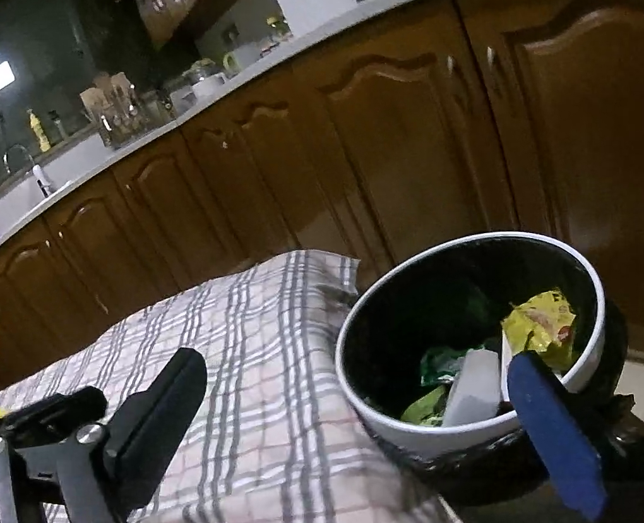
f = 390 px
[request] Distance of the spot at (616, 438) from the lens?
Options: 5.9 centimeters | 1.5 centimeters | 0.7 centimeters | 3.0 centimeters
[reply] 5.9 centimeters
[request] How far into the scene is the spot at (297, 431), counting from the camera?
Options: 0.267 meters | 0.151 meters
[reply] 0.267 meters
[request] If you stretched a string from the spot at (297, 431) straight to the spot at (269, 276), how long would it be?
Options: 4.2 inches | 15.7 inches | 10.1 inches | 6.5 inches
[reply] 10.1 inches
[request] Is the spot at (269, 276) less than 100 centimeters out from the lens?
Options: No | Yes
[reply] Yes
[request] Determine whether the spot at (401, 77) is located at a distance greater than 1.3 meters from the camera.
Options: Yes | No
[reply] No
